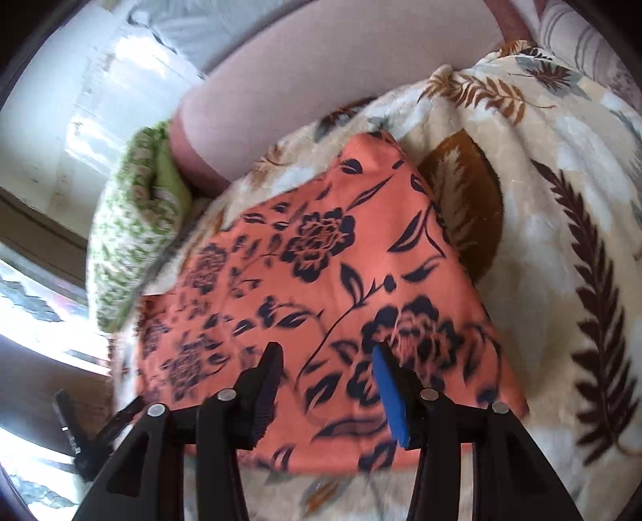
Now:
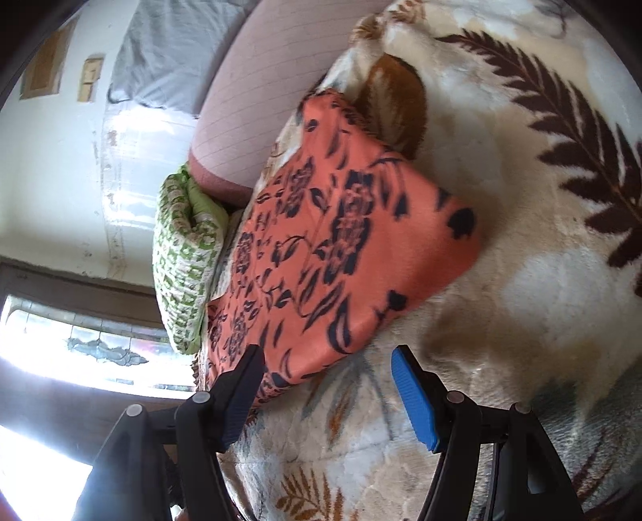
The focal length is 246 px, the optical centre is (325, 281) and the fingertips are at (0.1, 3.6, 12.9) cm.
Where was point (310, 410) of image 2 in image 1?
[279, 480]
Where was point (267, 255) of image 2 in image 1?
[252, 302]
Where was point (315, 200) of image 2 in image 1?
[345, 281]
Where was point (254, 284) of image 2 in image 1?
[219, 320]
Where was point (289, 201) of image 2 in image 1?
[295, 249]
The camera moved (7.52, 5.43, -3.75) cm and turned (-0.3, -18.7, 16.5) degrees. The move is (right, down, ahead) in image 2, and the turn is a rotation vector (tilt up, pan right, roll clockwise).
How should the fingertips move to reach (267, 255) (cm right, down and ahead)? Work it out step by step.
Same point in image 1: (252, 302)
Lens distortion: small
Without the rotation = (252, 302) rotated by (0.3, 18.7, -16.5) degrees = (342, 308)
Shift in x = 342 - 267 = 75 px
Pixels from centre = 342 - 325 = 17 px
Depth = (focal length * move right - pixels from centre * move ahead) / shift = (246 * 7.52 - 17 * (-3.75)) / 75 = (1849.92 - (-63.75)) / 75 = 1913.67 / 75 = 25.5 cm
Right of the camera = (x - centre x) * depth / focal length = (267 - 325) * 25.5 / 246 = -6.0 cm
Down from the camera = (y - centre y) * depth / focal length = (255 - 281) * 25.5 / 246 = -2.7 cm
Offset = (right, down, depth) - fingertips = (-6.0, -2.7, 25.5) - (0.1, 3.6, 12.9) = (-6.1, -6.3, 12.6) cm
Between the fingers? no
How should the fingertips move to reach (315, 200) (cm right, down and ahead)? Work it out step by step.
Same point in image 1: (345, 281)
Lens distortion: small
Without the rotation = (345, 281) rotated by (0.3, 18.7, -16.5) degrees = (429, 261)
Shift in x = 429 - 315 = 114 px
Pixels from centre = 429 - 325 = 104 px
Depth = (focal length * move right - pixels from centre * move ahead) / shift = (246 * 7.52 - 104 * (-3.75)) / 114 = (1849.92 - (-390)) / 114 = 2239.92 / 114 = 19.6 cm
Right of the camera: about -0.8 cm
Down from the camera: about -6.7 cm
Offset = (right, down, depth) - fingertips = (-0.8, -6.7, 19.6) - (0.1, 3.6, 12.9) = (-0.9, -10.3, 6.7) cm
Between the fingers? no
